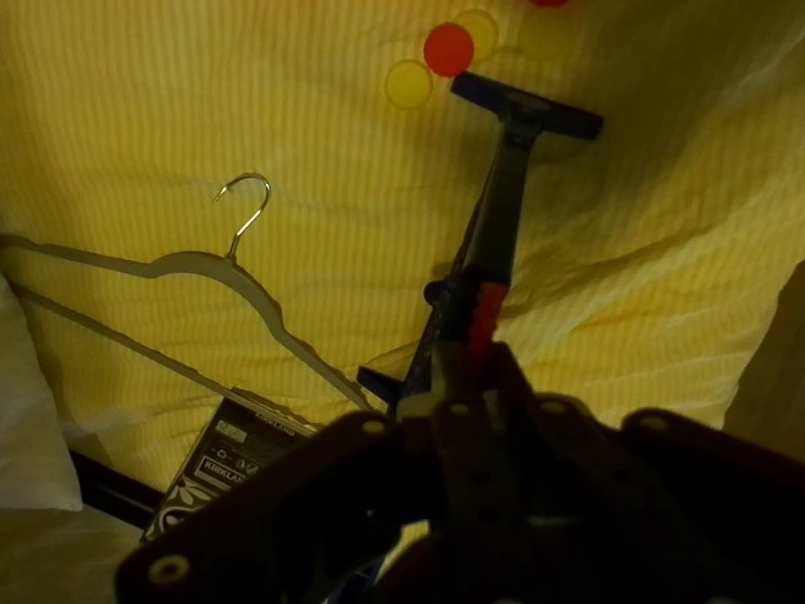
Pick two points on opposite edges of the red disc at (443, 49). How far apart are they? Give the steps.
Actual size ≈ 3.1 cm
Edge pixels: (423, 49), (473, 49)
Size in the image = 473 - 423 = 50 px
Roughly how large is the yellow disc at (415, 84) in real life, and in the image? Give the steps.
Actual size ≈ 3.2 cm
Edge pixels: (385, 84), (433, 84)
Size in the image = 433 - 385 = 48 px
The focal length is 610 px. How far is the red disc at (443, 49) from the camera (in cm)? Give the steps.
Distance = focal length · actual size / size in the image = 610 · 3.1 / 50 = 37.8 cm
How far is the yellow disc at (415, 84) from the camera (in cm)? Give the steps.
Distance = focal length · actual size / size in the image = 610 · 3.2 / 48 = 40.7 cm
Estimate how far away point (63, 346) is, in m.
0.596
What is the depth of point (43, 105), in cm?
46.1
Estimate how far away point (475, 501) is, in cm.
9.2
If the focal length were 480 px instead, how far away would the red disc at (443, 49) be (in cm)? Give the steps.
Distance = focal length · actual size / size in the image = 480 · 3.1 / 50 = 29.8 cm
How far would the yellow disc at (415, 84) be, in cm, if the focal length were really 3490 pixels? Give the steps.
Distance = focal length · actual size / size in the image = 3490 · 3.2 / 48 = 232.7 cm
